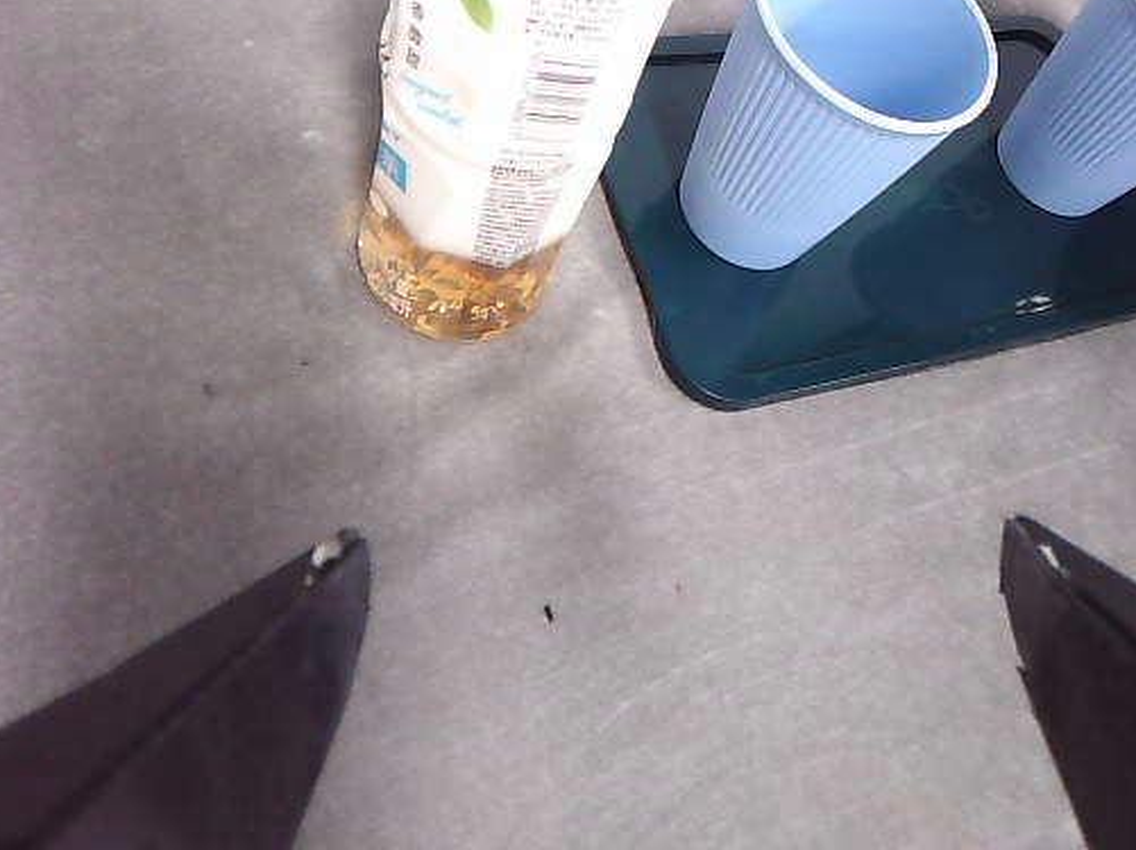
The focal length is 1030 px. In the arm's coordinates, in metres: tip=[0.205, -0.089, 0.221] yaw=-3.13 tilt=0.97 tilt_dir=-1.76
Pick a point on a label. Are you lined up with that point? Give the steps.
Label: pixel (513, 51)
Spot straight below the gripper: (491, 796)
Offset right in the picture ≈ -0.028 m, ignoring height (the point only appears right of the landing spot because of the viewpoint)
Offset up in the picture ≈ 0.122 m
Picture right, in the arm's axes = (cos(yaw), sin(yaw)) = (cos(-3.13), sin(-3.13)) = (-1.000, -0.012)
Picture up, in the arm's axes = (-sin(yaw), cos(yaw)) = (0.012, -1.000)
Move = offset right * picture right + offset up * picture up = -0.028 * (-1.000, -0.012) + 0.122 * (0.012, -1.000) = (0.029, -0.122) m
New position = tip + move = (0.205, -0.089) + (0.029, -0.122) = (0.234, -0.211) m
Distance to move = sqrt(0.029^2 + (-0.122)^2) = 0.125 m
Lined up (within 0.02 m)? 0.125 >= 0.02, so no
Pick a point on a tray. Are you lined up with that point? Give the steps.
Tray: pixel (951, 270)
Spot straight below the gripper: (491, 796)
Offset right in the picture ≈ 0.161 m
Offset up in the picture ≈ 0.196 m
Picture right, in the arm's axes = (cos(yaw), sin(yaw)) = (cos(-3.13), sin(-3.13)) = (-1.000, -0.012)
Picture up, in the arm's axes = (-sin(yaw), cos(yaw)) = (0.012, -1.000)
Move = offset right * picture right + offset up * picture up = 0.161 * (-1.000, -0.012) + 0.196 * (0.012, -1.000) = (-0.159, -0.198) m
New position = tip + move = (0.205, -0.089) + (-0.159, -0.198) = (0.046, -0.287) m
Distance to move = sqrt((-0.159)^2 + (-0.198)^2) = 0.254 m
Lined up (within 0.02 m)? 0.254 >= 0.02, so no
